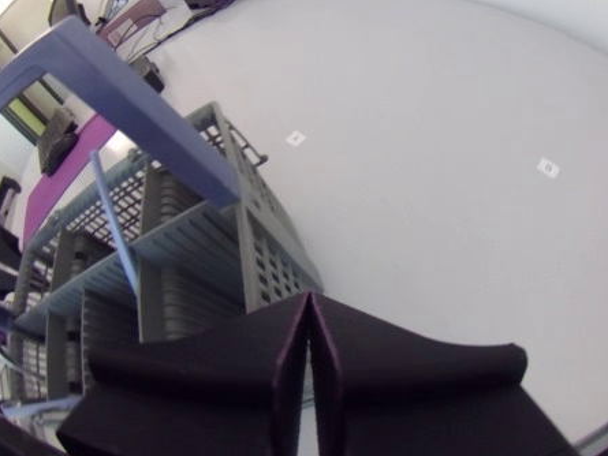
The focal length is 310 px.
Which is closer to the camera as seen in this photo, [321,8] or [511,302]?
[511,302]

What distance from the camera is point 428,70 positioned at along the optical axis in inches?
11.13

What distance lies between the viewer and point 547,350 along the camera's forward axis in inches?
5.43

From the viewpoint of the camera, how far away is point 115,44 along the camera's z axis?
1.477 metres

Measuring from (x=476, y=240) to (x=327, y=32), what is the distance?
370mm

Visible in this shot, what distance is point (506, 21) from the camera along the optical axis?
28.7 centimetres

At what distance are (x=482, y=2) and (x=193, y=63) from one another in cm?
52.2

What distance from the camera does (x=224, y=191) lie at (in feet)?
0.414

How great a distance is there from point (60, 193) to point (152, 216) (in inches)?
20.64

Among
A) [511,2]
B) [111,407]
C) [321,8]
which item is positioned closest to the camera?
[111,407]

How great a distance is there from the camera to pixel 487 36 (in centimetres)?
28.2

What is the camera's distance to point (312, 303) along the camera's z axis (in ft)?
0.285

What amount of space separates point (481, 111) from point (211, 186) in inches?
9.65

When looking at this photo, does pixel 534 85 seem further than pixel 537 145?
Yes

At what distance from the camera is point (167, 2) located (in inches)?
55.98

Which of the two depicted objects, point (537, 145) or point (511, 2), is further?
point (511, 2)

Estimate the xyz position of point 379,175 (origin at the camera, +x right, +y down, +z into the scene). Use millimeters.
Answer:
(60, -42, 242)

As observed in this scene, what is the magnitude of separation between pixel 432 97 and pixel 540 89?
0.122 meters

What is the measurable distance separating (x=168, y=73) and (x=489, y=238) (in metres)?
0.623

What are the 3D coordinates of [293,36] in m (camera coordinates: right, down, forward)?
(-0.019, -0.298, 0.418)

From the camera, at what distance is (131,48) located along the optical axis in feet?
2.851

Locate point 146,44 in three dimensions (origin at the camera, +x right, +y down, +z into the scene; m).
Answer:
(-0.516, -0.589, 0.785)

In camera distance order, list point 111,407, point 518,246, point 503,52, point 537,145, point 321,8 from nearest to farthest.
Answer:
point 111,407 < point 518,246 < point 537,145 < point 503,52 < point 321,8
